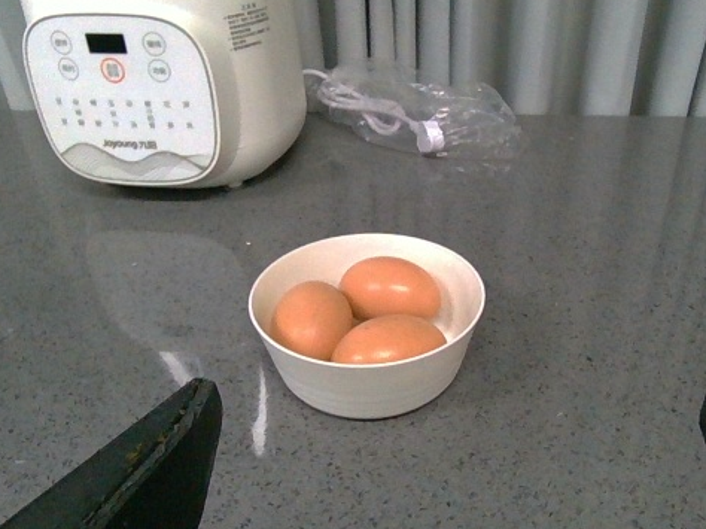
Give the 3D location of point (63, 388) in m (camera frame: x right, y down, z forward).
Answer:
(-0.152, 0.065, 0.323)

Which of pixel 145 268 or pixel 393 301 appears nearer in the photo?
pixel 393 301

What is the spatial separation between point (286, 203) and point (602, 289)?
10.45 inches

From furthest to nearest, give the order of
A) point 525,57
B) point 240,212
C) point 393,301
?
1. point 525,57
2. point 240,212
3. point 393,301

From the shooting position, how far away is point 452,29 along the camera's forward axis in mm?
674

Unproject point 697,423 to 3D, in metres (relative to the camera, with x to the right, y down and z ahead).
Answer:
(0.166, 0.077, 0.272)

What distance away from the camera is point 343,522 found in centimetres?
24.2

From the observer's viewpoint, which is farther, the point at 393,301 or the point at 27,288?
the point at 27,288

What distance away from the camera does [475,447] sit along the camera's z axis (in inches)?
10.59

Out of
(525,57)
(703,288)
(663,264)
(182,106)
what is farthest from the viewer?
(525,57)

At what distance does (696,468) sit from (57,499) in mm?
265

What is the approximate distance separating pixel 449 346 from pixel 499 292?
0.125 m

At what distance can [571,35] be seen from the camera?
2.216 feet

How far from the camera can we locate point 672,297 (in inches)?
14.26

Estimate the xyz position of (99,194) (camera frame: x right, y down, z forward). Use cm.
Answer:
(-22.3, -6.2, 54.1)

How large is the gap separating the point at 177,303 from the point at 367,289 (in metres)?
0.135

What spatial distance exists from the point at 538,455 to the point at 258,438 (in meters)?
0.130

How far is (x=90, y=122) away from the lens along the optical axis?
0.481 meters

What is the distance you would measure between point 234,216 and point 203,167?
0.151 ft

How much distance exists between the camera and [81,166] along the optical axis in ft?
1.648

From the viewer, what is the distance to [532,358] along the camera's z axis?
0.321 meters

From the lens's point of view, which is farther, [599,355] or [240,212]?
[240,212]

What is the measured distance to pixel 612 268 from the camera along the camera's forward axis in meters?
0.396
